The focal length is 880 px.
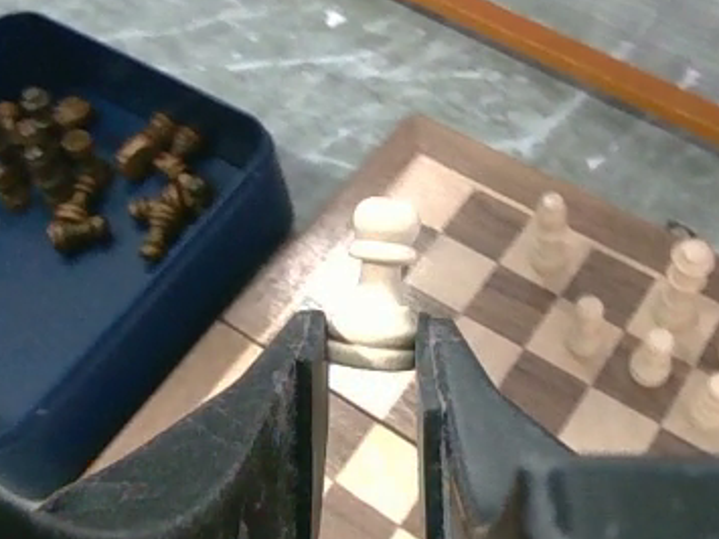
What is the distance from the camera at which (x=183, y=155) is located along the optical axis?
0.456 metres

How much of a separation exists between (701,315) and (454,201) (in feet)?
0.393

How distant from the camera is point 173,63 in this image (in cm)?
51.2

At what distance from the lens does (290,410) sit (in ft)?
0.351

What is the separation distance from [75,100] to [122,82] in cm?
3.7

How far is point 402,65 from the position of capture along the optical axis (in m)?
0.491

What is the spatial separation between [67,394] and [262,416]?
26.4 centimetres

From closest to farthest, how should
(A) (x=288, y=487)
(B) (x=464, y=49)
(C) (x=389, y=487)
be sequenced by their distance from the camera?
1. (A) (x=288, y=487)
2. (C) (x=389, y=487)
3. (B) (x=464, y=49)

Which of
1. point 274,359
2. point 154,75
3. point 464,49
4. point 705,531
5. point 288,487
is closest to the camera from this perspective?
point 705,531

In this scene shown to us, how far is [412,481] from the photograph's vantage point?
13.28 inches

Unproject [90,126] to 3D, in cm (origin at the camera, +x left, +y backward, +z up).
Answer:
(14.7, -48.7, 7.9)

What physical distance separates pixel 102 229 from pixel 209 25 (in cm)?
15.8

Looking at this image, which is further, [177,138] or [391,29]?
[391,29]

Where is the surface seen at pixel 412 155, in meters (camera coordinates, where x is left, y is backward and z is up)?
(-0.026, -0.424, 0.056)

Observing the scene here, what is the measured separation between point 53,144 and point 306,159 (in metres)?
0.127

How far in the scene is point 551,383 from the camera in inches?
13.83

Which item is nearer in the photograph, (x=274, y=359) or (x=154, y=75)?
(x=274, y=359)

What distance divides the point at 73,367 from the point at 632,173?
0.276 meters

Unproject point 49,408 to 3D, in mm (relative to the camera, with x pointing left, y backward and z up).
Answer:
(116, -339, -52)

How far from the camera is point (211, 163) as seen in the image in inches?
18.27

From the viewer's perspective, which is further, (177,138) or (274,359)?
(177,138)

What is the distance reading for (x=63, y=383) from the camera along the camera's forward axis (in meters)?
0.342

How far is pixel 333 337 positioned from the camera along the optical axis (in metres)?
0.142
